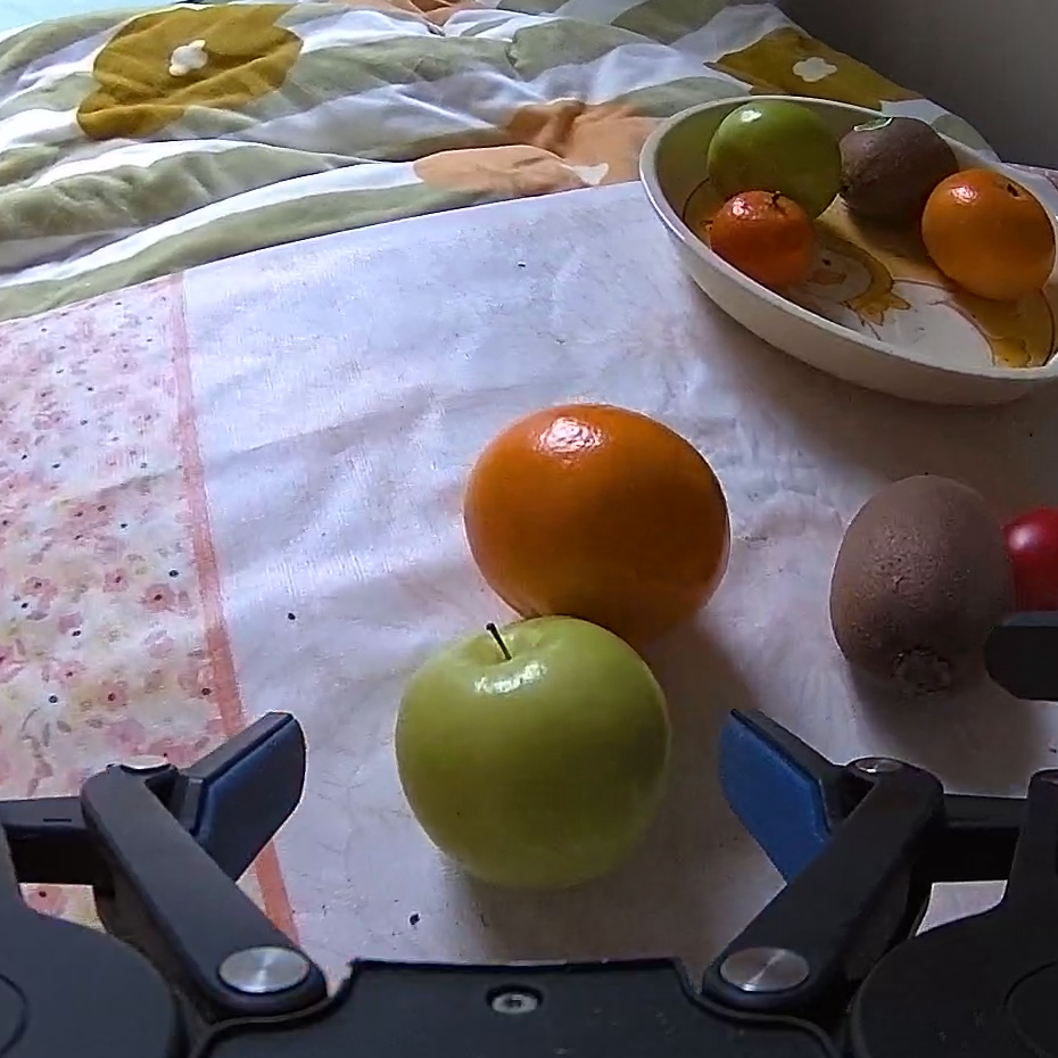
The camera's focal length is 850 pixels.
If a laser pointer held at the brown kiwi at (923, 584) put its dot on the green apple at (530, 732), in which direction across the image was it shining, left or right? Answer: left
Of the orange at (594, 511) or the brown kiwi, which would a left-moving sweep hit last? Answer: the orange
With image rows numbered from the top starting at zero, is the row number of the orange at (594, 511) larger than that of the green apple? Answer: no
